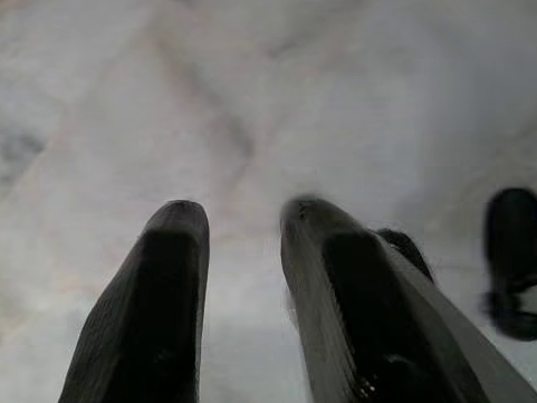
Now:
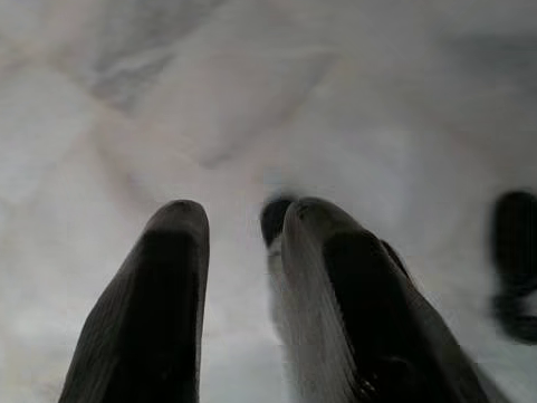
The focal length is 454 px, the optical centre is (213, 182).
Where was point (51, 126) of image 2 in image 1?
[108, 22]
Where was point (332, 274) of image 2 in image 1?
on the gripper
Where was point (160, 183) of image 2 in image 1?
[225, 72]
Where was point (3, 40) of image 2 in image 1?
out of view
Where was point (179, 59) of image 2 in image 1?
out of view
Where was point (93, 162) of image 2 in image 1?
[153, 55]
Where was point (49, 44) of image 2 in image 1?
out of view
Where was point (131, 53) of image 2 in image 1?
out of view
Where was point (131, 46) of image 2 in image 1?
out of view
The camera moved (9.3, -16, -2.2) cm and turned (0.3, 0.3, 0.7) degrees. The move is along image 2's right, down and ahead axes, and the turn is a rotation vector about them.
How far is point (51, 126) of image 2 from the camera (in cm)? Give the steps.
Match in image 1: (108, 22)
Lens distortion: small
Corrected for the turn = (108, 22) rotated by (-0.3, -0.3, -0.7) degrees = (104, 26)
Shift in y = 26 - 126 = -100 px
Pixels from centre = 26 - 182 = -156 px
Depth = (focal length * move down - pixels from centre * move ahead) / shift = (454 * (-16) - (-156) * (-2.2)) / (-100) = (-7264 - 343.2) / (-100) = -7607.2 / (-100) = 76.1 cm
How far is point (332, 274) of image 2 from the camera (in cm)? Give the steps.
Match in image 1: it moves with the camera, so can't triangulate
Depth ~ 6.7 cm
